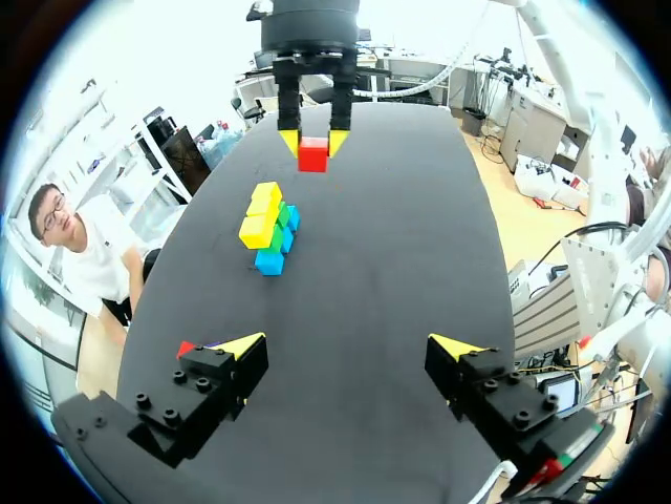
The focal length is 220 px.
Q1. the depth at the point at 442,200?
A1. The camera is 35.5 centimetres from the point at 442,200.

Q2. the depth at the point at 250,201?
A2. The camera is 41.2 centimetres from the point at 250,201.

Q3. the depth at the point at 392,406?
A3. The camera is 20.3 centimetres from the point at 392,406.

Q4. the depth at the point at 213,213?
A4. The camera is 41.2 centimetres from the point at 213,213.

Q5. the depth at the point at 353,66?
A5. The camera is 14.0 centimetres from the point at 353,66.

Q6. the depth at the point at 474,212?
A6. The camera is 33.3 centimetres from the point at 474,212.

